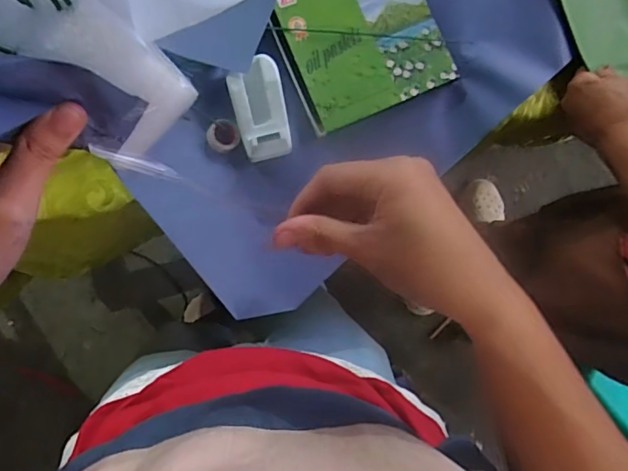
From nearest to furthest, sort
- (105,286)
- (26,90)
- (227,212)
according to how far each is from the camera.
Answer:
(26,90) → (227,212) → (105,286)

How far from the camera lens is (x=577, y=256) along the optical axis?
676mm

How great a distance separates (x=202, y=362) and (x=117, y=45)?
331 mm

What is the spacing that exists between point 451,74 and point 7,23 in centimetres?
48.8

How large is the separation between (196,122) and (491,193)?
3.476 feet

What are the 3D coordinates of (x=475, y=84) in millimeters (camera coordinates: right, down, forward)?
(184, -176, 603)

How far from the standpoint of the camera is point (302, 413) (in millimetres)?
316

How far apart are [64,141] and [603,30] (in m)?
0.652

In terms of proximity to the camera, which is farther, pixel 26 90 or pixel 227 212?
pixel 227 212

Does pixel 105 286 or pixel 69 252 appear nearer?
pixel 69 252

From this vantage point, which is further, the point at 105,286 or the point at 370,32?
the point at 105,286

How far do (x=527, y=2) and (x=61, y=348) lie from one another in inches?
45.13

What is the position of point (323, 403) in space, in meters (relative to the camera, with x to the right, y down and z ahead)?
(0.004, 0.107, 0.330)

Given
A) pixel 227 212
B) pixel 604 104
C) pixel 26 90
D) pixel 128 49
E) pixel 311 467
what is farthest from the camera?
pixel 604 104

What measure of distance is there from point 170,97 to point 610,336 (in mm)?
625

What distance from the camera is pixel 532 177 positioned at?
56.71 inches

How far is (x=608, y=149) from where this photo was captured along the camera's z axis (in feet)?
1.830

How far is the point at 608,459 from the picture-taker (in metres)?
0.285

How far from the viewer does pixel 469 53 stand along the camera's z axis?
0.607 m

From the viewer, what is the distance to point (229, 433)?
0.287 m

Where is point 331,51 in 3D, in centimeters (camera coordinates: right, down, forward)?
(1.7, -20.1, 55.0)

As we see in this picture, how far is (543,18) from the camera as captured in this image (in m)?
0.608

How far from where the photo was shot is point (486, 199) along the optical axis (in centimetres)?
137.7
